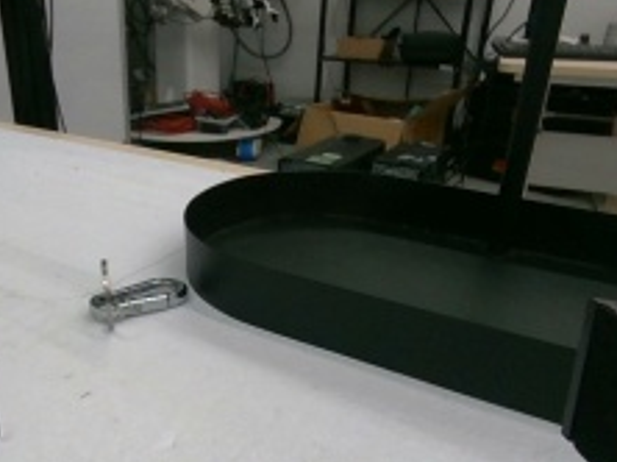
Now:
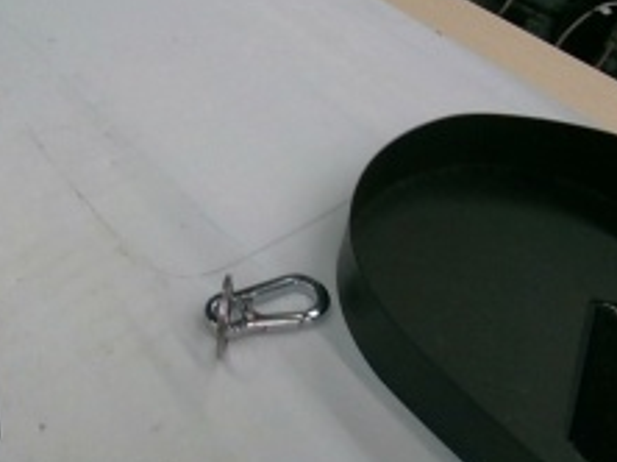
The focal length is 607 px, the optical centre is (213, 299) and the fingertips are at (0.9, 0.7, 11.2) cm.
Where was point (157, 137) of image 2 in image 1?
[23, 239]
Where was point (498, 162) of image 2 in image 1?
[286, 211]
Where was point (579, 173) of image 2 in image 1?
[341, 206]
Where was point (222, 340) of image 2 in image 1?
[109, 324]
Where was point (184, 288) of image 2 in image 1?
[69, 304]
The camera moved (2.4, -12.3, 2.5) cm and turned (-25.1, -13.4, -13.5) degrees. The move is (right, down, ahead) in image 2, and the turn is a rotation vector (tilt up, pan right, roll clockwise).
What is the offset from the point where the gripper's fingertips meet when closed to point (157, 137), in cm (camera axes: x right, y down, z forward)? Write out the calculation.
In image 1: (23, 239)
Lens distortion: small
Without the rotation = (23, 239) rotated by (25.1, 13.4, 13.5) degrees = (209, -84)
Disparity in y = -84 - 137 = -221 px
Pixels from centre = -84 - 299 = -383 px
Depth = (focal length * move down - pixels from centre * move ahead) / disparity = (607 * (-12.3) - (-383) * 2.5) / (-221) = (-7466.1 - (-957.5)) / (-221) = -6508.6 / (-221) = 29.5 cm
Right of the camera = (x - centre x) * depth / focal length = (157 - 213) * 29.5 / 607 = -2.7 cm
Down from the camera = (y - centre y) * depth / focal length = (137 - 299) * 29.5 / 607 = -7.9 cm
From the fingertips = (right, down, depth) - fingertips = (-2.7, -7.9, 29.5) - (0.9, 0.7, 11.2) = (-3.6, -8.6, 18.3) cm
Would closing now pinch that exact spot? no
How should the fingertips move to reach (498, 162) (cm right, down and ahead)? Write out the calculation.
In image 1: (286, 211)
Lens distortion: small
Without the rotation = (286, 211) rotated by (25.1, 13.4, 13.5) degrees = (527, -71)
Disparity in y = -71 - 162 = -233 px
Pixels from centre = -71 - 299 = -370 px
Depth = (focal length * move down - pixels from centre * move ahead) / disparity = (607 * (-12.3) - (-370) * 2.5) / (-233) = (-7466.1 - (-925)) / (-233) = -6541.1 / (-233) = 28.1 cm
Right of the camera = (x - centre x) * depth / focal length = (498 - 213) * 28.1 / 607 = 13.2 cm
Down from the camera = (y - centre y) * depth / focal length = (162 - 299) * 28.1 / 607 = -6.3 cm
From the fingertips = (right, down, depth) - fingertips = (13.2, -6.3, 28.1) - (0.9, 0.7, 11.2) = (12.3, -7.0, 16.9) cm
Would closing now pinch that exact spot? no
